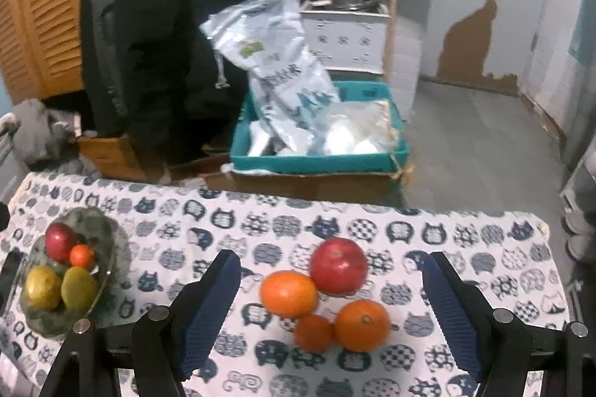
Edge to edge, the large red apple at [337, 262] spans 0.066 m.
Between the teal box and the large red apple at [337, 262], the more distant from the lens is the teal box.
